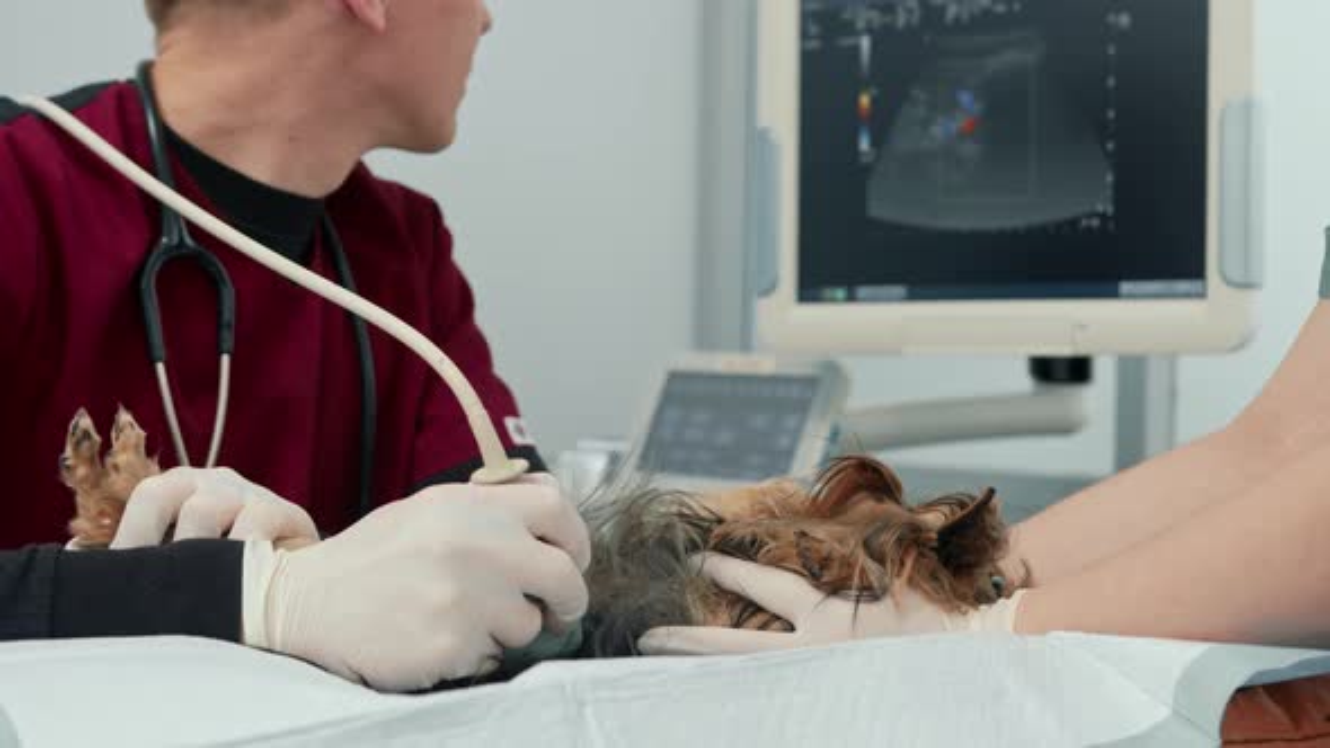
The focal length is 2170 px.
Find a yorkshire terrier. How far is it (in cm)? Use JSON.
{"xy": [677, 530], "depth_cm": 111.1}
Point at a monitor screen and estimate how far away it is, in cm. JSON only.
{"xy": [729, 424], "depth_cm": 200.7}
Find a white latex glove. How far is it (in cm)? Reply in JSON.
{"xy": [814, 613], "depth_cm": 103.9}
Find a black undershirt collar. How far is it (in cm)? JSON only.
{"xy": [253, 203], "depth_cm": 155.7}
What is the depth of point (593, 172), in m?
2.597
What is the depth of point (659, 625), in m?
1.053
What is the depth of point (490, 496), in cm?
100.2
